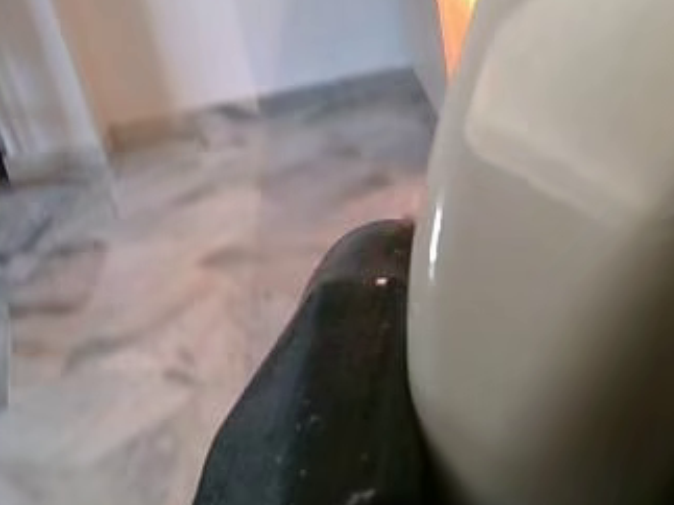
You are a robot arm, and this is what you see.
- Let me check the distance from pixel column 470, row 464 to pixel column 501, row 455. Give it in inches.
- 0.1 inches.
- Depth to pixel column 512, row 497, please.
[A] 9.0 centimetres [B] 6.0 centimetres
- B
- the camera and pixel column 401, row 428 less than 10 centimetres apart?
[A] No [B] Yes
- B
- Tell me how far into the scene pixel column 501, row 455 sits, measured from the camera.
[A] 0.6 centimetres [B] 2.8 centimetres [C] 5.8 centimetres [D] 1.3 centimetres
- C
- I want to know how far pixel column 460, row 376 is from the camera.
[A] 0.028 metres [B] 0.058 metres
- B
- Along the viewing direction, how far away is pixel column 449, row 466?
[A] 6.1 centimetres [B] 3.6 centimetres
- A
